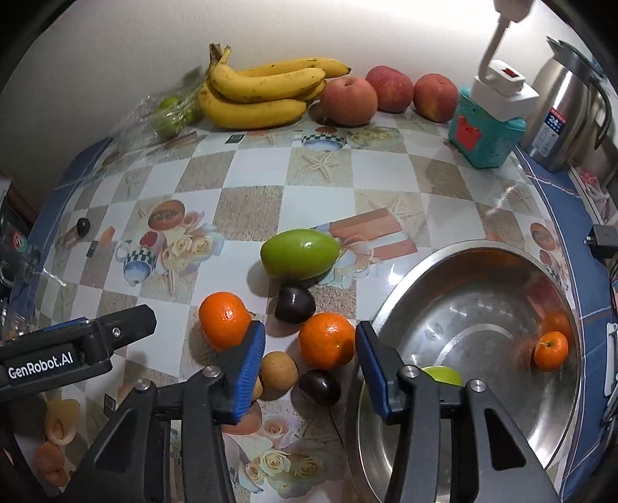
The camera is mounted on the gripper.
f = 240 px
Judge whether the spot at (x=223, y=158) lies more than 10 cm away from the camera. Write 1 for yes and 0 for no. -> 1
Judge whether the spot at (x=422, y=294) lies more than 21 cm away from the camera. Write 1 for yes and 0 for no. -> 0
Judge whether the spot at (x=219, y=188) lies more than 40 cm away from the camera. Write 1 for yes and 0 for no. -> 0
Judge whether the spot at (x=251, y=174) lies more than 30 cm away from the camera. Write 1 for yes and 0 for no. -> 0
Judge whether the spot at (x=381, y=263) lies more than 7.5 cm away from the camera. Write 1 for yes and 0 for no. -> 1
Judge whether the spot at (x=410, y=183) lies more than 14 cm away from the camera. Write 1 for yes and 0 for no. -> 1
